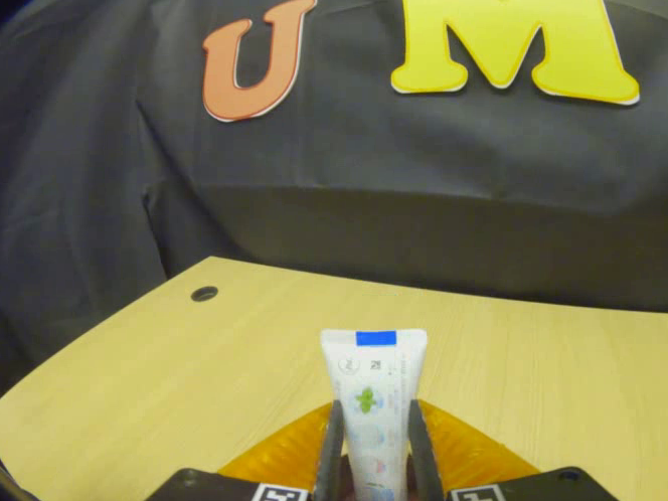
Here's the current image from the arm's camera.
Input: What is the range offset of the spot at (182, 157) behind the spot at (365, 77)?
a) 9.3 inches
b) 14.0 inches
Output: a)
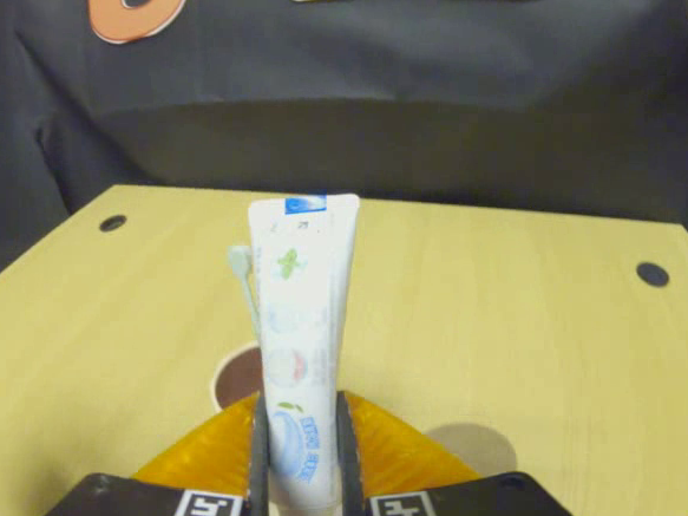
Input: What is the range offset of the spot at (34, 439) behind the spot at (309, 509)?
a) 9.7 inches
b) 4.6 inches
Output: b)
